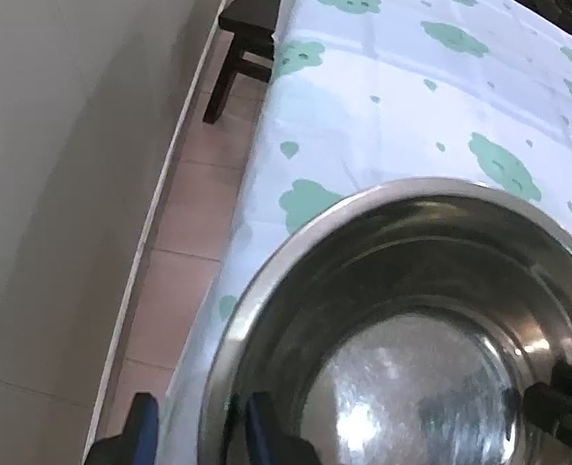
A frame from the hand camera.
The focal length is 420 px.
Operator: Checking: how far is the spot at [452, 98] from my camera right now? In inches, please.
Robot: 12.1 in.
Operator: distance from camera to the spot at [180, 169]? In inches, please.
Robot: 43.8 in.
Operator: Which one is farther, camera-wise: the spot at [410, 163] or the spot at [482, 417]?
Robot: The spot at [410, 163].
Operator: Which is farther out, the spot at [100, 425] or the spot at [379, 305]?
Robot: The spot at [100, 425].
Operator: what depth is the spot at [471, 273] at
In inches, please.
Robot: 6.6 in.
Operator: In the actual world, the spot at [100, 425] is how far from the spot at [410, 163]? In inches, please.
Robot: 32.0 in.
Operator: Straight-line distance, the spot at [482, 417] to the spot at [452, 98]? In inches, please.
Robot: 9.5 in.
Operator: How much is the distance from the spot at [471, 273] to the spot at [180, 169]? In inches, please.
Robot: 40.6 in.
